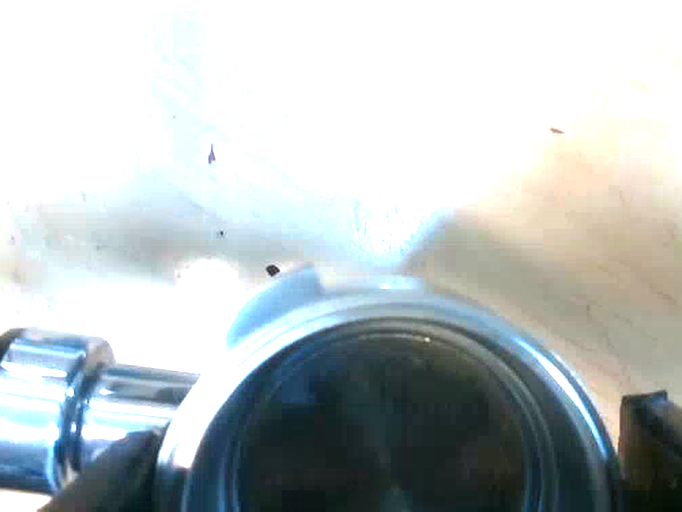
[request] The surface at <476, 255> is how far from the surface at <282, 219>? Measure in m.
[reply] 0.06 m
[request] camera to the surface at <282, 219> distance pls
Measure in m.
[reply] 0.26 m
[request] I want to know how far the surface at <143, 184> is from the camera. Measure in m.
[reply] 0.26 m
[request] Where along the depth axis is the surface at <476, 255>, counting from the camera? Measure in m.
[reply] 0.25 m
